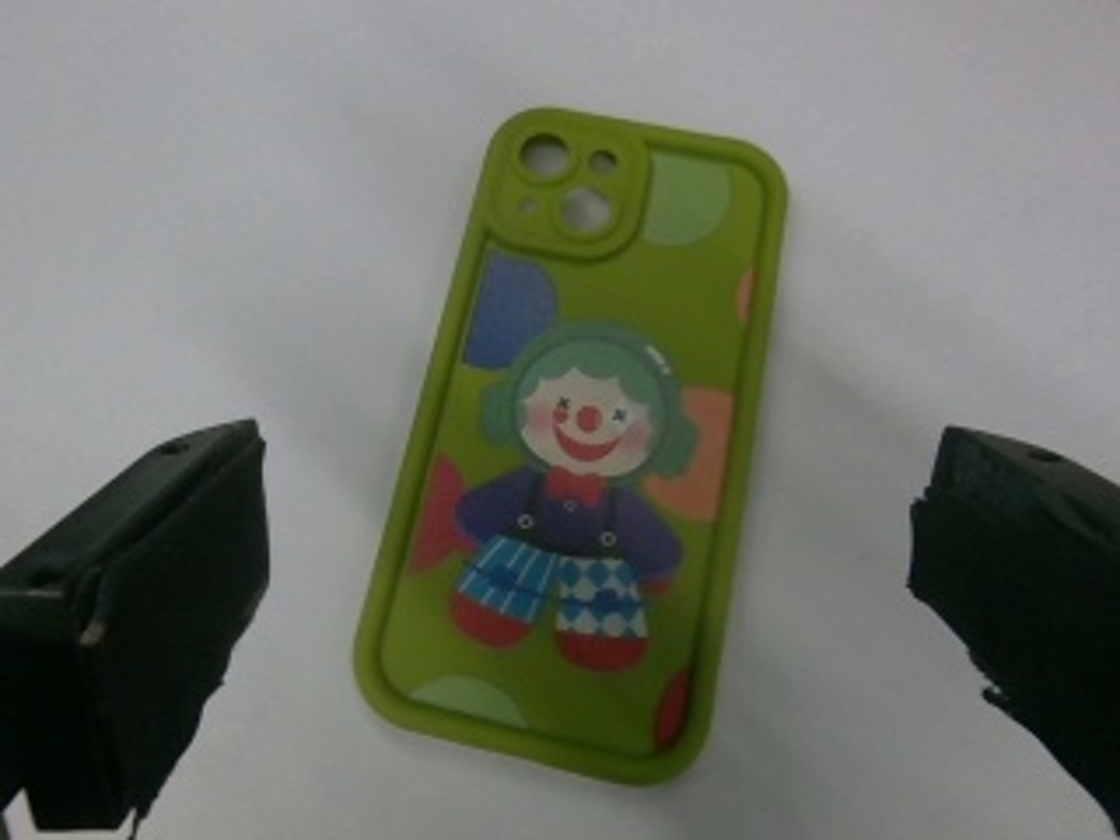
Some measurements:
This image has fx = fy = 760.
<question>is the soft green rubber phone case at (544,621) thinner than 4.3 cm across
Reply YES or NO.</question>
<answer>NO.</answer>
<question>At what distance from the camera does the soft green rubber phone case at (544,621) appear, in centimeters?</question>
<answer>16.0 cm.</answer>
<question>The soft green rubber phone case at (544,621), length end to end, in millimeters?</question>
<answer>147 mm.</answer>
